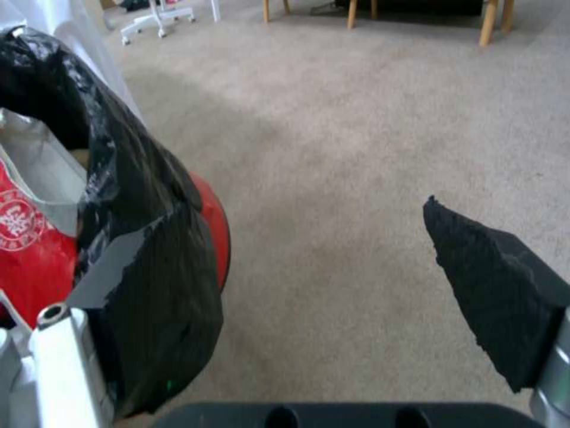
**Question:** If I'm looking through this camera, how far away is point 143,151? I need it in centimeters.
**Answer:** Estimated at 22.4 cm.

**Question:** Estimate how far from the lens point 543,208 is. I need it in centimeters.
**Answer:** 57.9 cm from the camera.

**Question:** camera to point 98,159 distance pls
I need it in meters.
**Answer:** Around 0.191 m.

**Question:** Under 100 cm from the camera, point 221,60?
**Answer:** No.

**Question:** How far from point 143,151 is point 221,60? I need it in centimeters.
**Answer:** My estimate is 159.7 cm.

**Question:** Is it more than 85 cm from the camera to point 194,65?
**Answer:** Yes.

